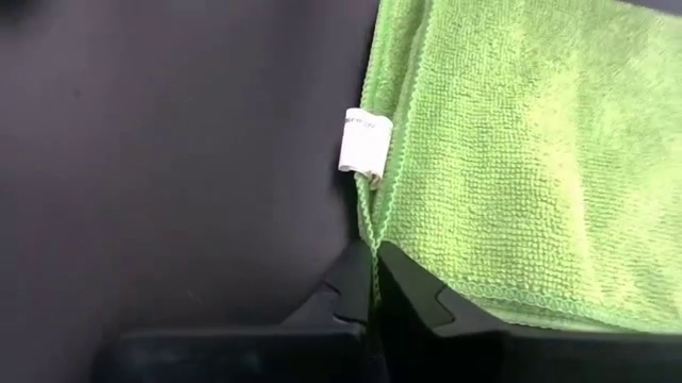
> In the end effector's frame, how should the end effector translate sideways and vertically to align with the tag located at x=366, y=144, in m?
It's 0.002 m left and 0.030 m up in the gripper's frame.
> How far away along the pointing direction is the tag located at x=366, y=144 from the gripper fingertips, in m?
0.021 m ahead.
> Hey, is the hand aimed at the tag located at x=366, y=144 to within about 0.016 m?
nope
